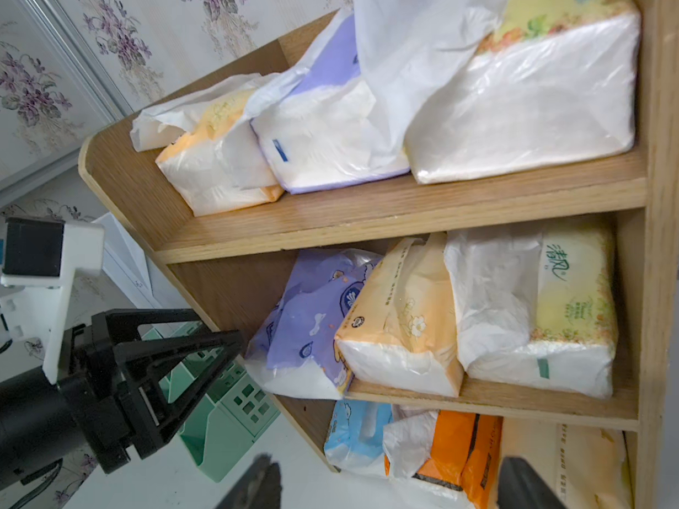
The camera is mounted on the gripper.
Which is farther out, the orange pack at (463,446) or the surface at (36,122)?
The surface at (36,122)
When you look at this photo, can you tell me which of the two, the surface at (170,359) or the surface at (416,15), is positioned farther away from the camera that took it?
The surface at (170,359)
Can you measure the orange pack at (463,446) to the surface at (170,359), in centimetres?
About 22.7 cm
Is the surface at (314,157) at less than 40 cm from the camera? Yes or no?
Yes
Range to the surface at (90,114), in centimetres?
About 73.9 cm
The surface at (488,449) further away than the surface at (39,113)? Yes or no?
No
